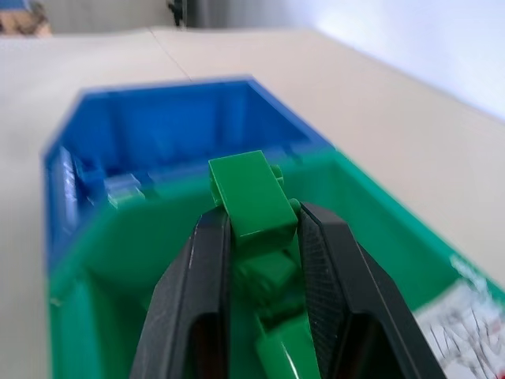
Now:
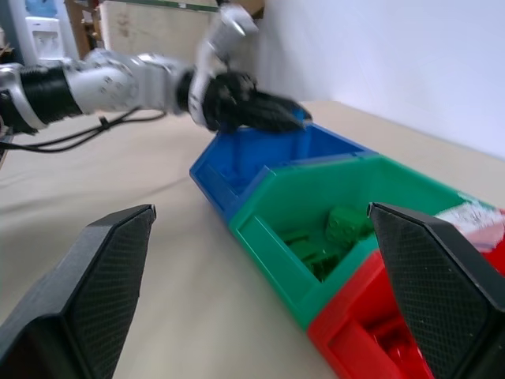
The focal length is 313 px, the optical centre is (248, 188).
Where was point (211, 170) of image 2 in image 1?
[63, 163]
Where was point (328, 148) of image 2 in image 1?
[265, 124]
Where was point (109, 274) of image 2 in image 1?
on the gripper
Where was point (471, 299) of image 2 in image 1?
on the gripper
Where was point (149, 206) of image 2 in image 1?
on the gripper
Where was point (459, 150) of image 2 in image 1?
[460, 111]
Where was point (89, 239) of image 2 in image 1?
on the gripper
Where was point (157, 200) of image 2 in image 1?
out of view
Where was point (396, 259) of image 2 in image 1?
on the gripper
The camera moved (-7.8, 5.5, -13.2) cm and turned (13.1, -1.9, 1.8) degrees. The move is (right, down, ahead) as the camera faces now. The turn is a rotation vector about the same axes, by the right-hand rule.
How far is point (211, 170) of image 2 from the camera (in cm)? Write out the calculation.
Match in image 1: (63, 163)
Lens distortion: small
Without the rotation = (63, 163) rotated by (-13.1, 1.9, -1.8) degrees = (75, 240)
Parallax in x = 75 - 211 = -136 px
Pixels from centre = 75 - 248 = -173 px
Depth = (focal length × move right - pixels from centre × move ahead) / parallax = (313 × (-7.8) - (-173) × (-13.2)) / (-136) = (-2441.4 - 2283.6) / (-136) = -4725 / (-136) = 34.7 cm
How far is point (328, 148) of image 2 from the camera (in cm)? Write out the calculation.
Match in image 1: (265, 124)
Lens distortion: small
Without the rotation = (265, 124) rotated by (-13.1, 1.9, -1.8) degrees = (274, 196)
Parallax in x = 274 - 328 = -54 px
Pixels from centre = 274 - 248 = 26 px
Depth = (focal length × move right - pixels from centre × move ahead) / parallax = (313 × (-7.8) - 26 × (-13.2)) / (-54) = (-2441.4 - (-343.2)) / (-54) = -2098.2 / (-54) = 38.9 cm
